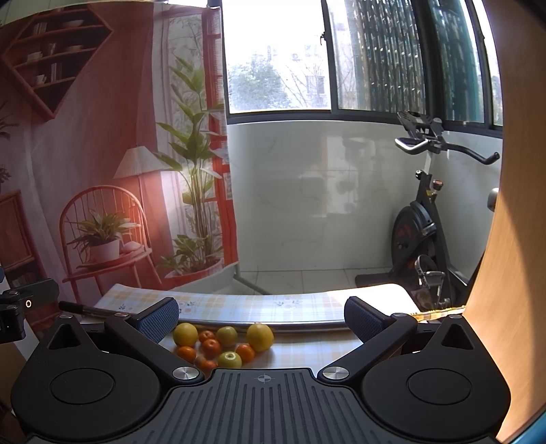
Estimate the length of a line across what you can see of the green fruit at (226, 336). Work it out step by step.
Real span ≈ 4.6 cm
Opposite edges: (215, 336), (237, 336)
Apparent span = 237 − 215 = 22 px
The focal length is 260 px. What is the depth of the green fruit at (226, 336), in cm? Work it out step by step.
Depth = focal length × real span ÷ apparent span = 260 × 4.6 ÷ 22 = 54.4 cm
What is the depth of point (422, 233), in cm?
104.6
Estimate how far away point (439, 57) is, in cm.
109.6
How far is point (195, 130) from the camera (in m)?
1.116
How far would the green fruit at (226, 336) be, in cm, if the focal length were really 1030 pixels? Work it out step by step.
Depth = focal length × real span ÷ apparent span = 1030 × 4.6 ÷ 22 = 215.4 cm
